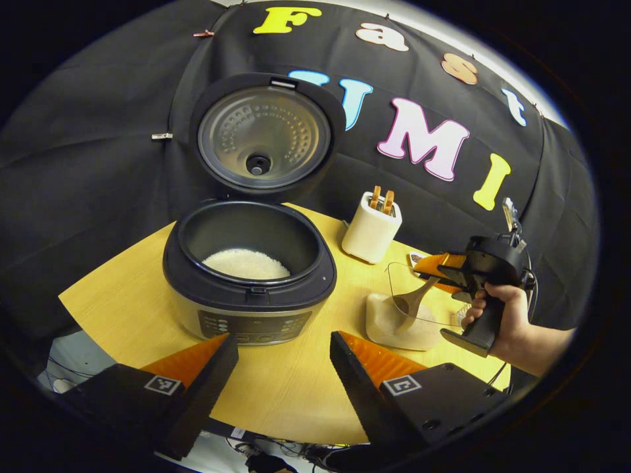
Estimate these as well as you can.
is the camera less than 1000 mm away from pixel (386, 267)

yes

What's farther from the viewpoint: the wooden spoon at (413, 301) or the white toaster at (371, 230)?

white toaster

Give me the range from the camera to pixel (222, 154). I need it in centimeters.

29

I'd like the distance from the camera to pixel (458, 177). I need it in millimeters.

720

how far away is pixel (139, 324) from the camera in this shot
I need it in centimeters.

21

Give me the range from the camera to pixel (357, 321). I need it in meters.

0.37

